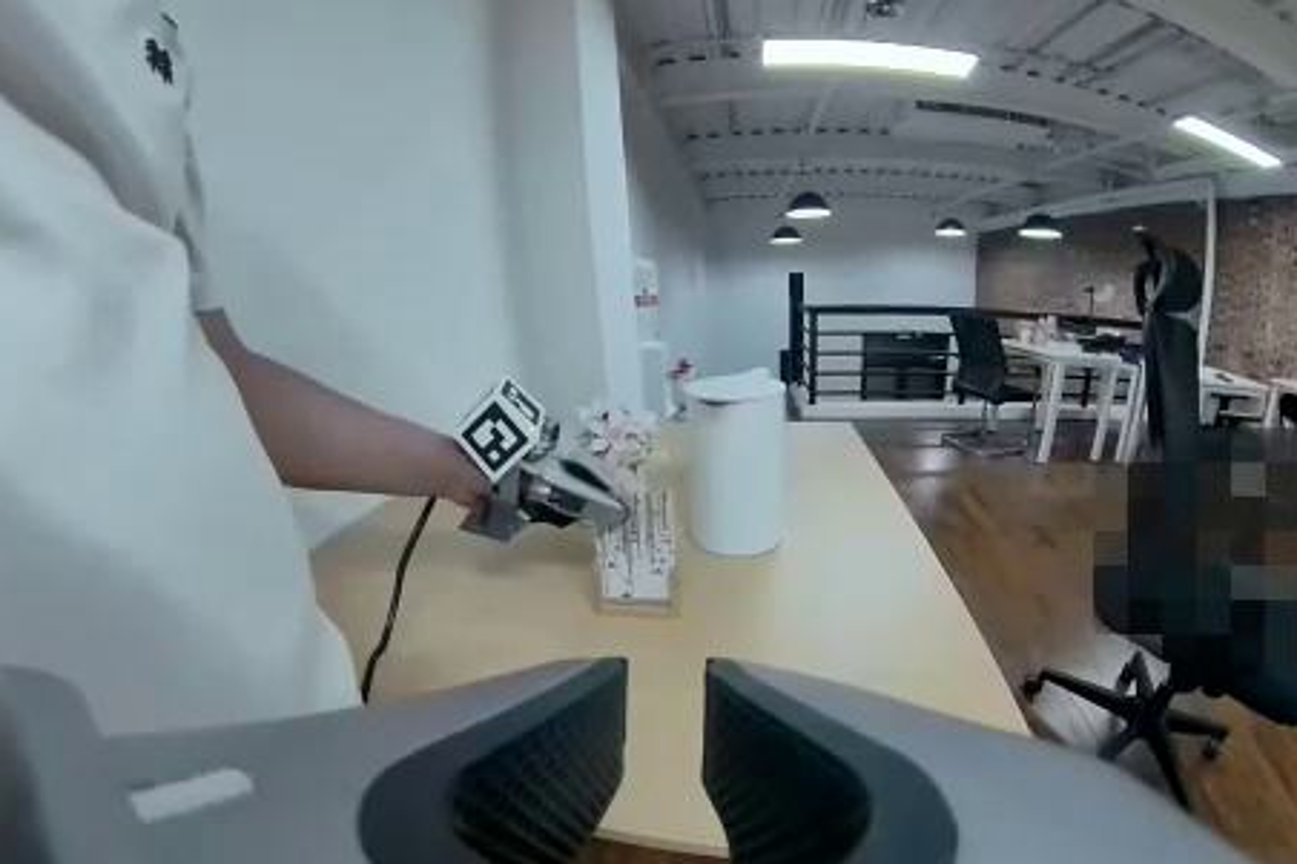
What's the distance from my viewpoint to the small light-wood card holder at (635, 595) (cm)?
48.8 centimetres
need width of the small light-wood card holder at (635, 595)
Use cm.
8.7 centimetres
